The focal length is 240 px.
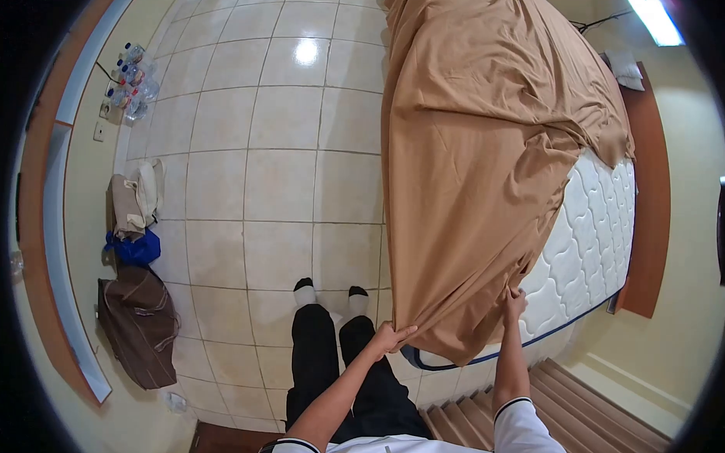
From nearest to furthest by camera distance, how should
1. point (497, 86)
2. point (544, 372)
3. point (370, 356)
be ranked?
1. point (370, 356)
2. point (497, 86)
3. point (544, 372)

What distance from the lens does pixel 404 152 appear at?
1.634 feet

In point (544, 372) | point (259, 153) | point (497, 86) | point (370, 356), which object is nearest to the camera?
point (370, 356)

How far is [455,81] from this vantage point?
1.585 ft

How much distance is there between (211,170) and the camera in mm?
841

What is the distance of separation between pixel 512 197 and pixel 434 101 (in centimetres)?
31.2

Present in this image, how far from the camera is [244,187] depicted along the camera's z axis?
89.0cm

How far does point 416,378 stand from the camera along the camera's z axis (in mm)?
1163

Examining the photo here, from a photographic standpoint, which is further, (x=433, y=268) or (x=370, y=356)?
(x=433, y=268)

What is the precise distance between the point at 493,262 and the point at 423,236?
0.200 metres

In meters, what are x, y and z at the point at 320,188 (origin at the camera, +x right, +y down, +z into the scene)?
(-0.173, -0.156, 0.958)

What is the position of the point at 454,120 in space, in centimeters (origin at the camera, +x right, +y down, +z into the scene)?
(21.2, -24.9, 49.0)

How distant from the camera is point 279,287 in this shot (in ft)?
3.147

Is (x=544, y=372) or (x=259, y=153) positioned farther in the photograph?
(x=544, y=372)

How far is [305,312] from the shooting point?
0.881 m

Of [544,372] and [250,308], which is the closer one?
[250,308]

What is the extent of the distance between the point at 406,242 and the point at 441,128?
0.273m

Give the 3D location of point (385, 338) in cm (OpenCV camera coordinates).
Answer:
(4.6, 23.8, 46.8)

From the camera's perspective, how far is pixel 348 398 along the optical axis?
0.348 metres

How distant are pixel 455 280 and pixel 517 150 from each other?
0.388m

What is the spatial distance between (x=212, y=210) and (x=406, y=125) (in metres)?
0.845

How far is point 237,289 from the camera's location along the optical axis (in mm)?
921

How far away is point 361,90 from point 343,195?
47.4 cm
